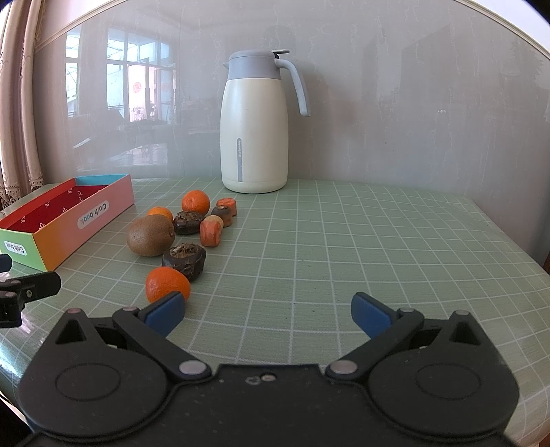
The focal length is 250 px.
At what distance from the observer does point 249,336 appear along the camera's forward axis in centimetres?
18.5

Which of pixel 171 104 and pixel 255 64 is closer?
pixel 255 64

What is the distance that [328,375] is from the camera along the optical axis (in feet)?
0.178

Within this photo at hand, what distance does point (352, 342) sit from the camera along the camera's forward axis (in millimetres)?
176

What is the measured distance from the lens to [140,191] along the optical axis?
489 millimetres

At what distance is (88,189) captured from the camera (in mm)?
428

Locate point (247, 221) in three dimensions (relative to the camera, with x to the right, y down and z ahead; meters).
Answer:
(-0.030, -0.018, 0.360)

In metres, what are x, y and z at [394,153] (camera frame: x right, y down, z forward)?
(0.276, -0.179, 0.501)

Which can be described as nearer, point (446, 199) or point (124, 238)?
point (124, 238)

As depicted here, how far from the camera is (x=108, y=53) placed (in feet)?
1.507

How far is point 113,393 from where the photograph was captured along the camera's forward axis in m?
0.041

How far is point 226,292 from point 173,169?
46.3cm

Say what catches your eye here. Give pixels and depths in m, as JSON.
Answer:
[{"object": "cream thermos jug", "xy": [256, 120], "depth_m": 0.399}, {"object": "brown kiwi", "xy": [150, 235], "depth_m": 0.257}]

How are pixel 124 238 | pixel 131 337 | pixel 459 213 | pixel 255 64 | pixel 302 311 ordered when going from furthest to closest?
pixel 459 213, pixel 255 64, pixel 124 238, pixel 302 311, pixel 131 337

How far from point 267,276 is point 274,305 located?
0.042 metres

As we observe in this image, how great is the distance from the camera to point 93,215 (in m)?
0.317

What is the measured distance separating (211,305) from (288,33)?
53.1 centimetres

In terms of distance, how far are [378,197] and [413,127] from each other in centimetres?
20.2
